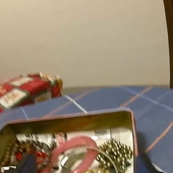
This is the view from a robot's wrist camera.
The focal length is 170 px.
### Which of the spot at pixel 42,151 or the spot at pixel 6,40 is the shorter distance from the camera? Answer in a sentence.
The spot at pixel 42,151 is the nearer one.

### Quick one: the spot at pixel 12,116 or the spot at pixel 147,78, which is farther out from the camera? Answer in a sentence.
The spot at pixel 147,78 is further.

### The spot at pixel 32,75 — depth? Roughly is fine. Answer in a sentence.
That's 65cm.

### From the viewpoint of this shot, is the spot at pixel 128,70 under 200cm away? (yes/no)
yes

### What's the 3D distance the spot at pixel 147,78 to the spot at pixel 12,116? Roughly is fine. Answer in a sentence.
That's roughly 118cm.

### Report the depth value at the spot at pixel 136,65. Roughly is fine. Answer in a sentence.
It's about 129cm away.

